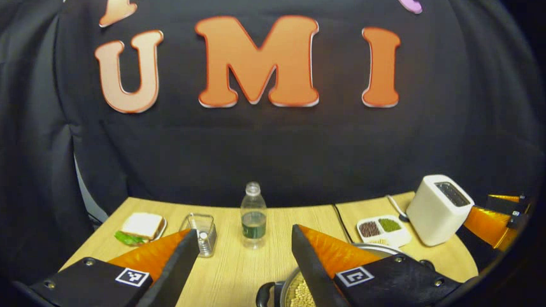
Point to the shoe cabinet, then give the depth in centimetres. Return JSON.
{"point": null, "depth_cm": null}

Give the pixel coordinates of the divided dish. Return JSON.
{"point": [383, 230]}

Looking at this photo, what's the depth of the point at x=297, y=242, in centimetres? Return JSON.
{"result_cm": 14.1}

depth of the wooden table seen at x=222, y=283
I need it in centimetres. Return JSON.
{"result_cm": 39.8}

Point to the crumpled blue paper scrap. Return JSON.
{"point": null}

